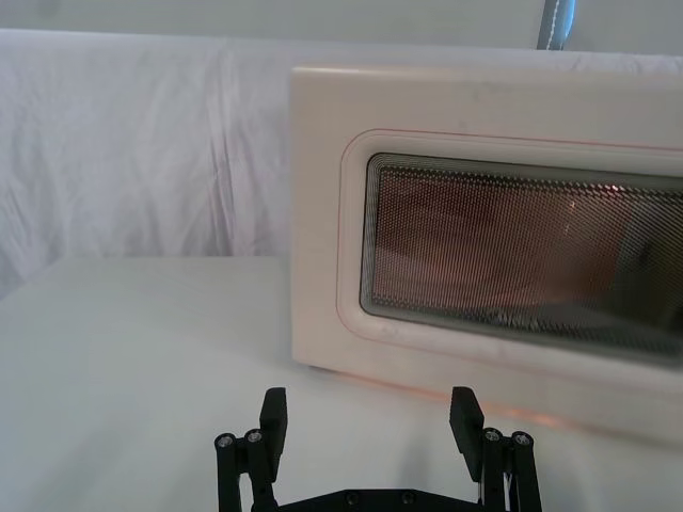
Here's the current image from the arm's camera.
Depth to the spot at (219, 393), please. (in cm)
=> Around 35.6 cm
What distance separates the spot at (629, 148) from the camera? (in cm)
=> Around 25.6 cm
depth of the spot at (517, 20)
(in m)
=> Around 0.848 m
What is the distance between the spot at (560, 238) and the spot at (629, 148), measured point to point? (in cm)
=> Around 6.8 cm
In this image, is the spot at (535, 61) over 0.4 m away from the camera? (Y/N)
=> Y
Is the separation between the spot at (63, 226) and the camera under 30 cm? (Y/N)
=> N
